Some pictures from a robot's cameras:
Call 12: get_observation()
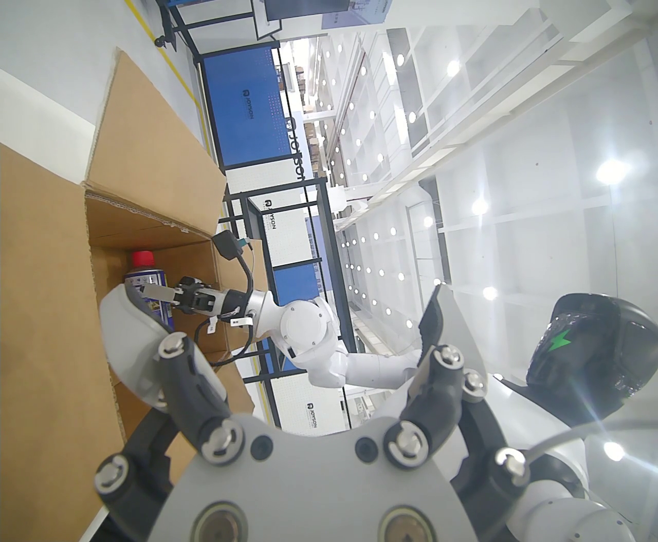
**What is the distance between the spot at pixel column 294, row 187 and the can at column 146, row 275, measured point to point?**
0.7 metres

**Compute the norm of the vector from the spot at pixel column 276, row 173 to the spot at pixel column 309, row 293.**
1.7 metres

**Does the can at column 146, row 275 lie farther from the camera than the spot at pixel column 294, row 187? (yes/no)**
no

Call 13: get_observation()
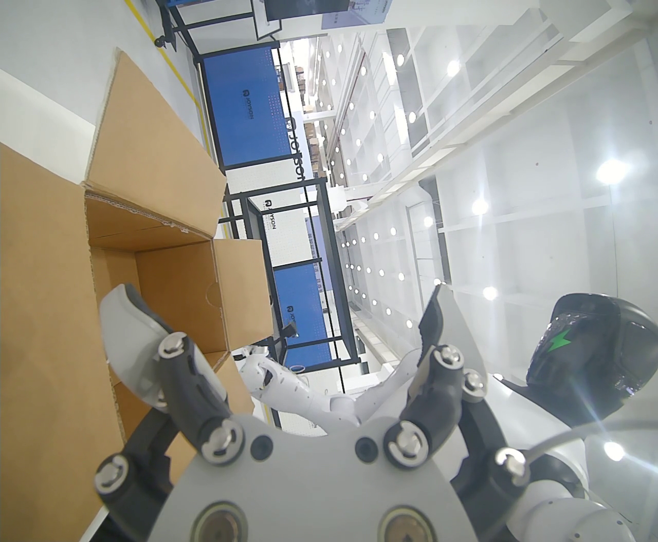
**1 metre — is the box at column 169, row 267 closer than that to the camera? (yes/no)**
yes

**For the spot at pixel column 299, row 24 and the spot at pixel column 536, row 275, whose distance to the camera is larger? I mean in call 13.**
the spot at pixel column 536, row 275

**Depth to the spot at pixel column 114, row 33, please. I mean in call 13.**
1.4 metres

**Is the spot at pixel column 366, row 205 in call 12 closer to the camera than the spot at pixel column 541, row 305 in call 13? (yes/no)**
no

